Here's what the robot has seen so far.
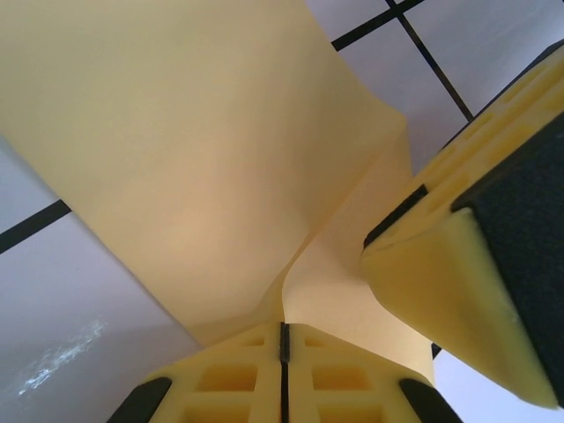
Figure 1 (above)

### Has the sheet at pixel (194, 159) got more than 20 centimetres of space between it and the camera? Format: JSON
{"answer": false}

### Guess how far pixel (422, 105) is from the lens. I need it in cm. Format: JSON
{"answer_cm": 12.9}

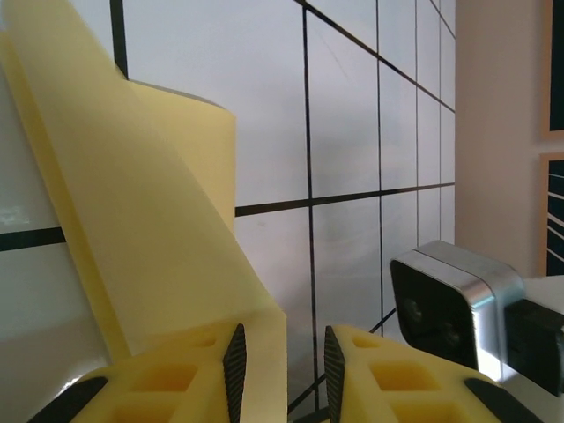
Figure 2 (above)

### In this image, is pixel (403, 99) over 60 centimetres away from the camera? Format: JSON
{"answer": false}

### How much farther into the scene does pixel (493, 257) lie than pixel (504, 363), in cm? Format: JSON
{"answer_cm": 41.9}

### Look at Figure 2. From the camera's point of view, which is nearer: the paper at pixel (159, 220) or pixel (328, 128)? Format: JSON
{"answer": "paper at pixel (159, 220)"}

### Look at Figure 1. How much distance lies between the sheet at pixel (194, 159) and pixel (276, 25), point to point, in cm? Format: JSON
{"answer_cm": 5.5}

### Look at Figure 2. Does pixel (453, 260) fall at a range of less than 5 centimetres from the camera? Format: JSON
{"answer": false}

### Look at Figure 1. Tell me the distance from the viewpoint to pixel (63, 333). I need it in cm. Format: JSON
{"answer_cm": 8.1}

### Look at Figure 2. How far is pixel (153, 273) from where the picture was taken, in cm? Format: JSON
{"answer_cm": 9.6}

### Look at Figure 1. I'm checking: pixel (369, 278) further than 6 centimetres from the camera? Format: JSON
{"answer": true}

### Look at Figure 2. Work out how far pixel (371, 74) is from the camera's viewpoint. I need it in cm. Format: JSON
{"answer_cm": 24.5}

